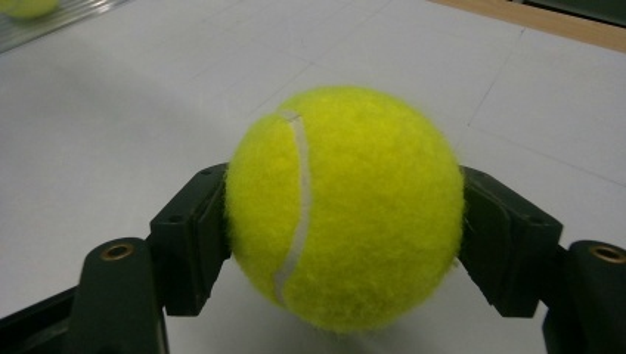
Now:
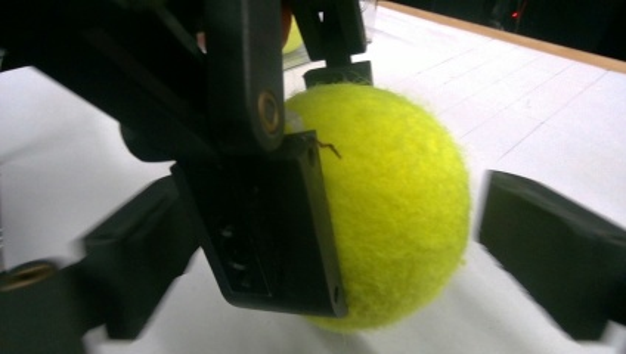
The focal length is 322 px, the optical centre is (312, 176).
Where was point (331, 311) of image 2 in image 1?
moved
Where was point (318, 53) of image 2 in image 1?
moved
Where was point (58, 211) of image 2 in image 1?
out of view
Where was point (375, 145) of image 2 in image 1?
moved
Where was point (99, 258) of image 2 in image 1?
moved
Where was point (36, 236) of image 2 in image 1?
out of view
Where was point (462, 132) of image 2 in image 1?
[224, 86]
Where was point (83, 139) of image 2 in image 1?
out of view
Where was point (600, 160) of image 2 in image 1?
hidden
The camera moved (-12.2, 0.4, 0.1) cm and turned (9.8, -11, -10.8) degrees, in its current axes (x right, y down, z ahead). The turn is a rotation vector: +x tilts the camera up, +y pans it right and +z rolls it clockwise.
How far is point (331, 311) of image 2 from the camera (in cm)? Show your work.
Same point in image 1: it moved, so can't triangulate
Depth by eye ≈ 6.0 cm
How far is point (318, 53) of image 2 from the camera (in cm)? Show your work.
Same point in image 1: it moved, so can't triangulate
Depth by eye ≈ 10.3 cm
